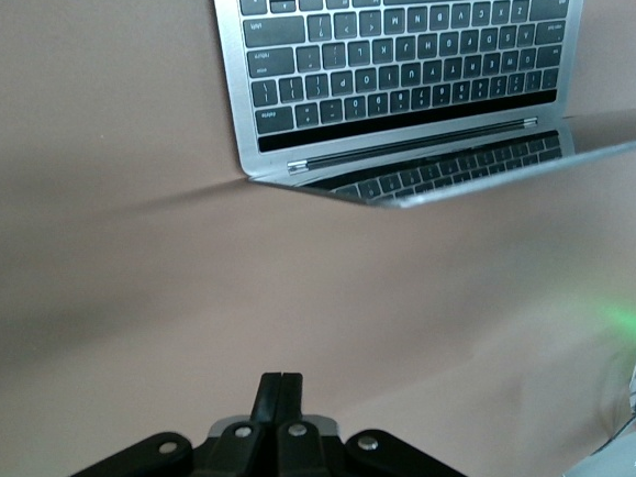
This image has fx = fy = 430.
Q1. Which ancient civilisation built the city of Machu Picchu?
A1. Machu Picchu was built by the Inca.

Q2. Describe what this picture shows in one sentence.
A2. An open silver laptop with black keys sits on a plain beige-looking surface, with a black gripper at the bottom edge and a patch of green light at the right.

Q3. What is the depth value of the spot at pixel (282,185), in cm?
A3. Its depth is about 29.8 centimetres.

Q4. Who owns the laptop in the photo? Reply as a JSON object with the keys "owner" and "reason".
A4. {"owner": null, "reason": "The photo can't show who owns the laptop."}

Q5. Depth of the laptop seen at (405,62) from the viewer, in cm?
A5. 31.3 centimetres or so.

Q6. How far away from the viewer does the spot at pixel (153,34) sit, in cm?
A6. I'd estimate 24.9 centimetres.

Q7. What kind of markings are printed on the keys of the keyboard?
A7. The dark keys are marked with light-coloured letters, numbers and symbols.

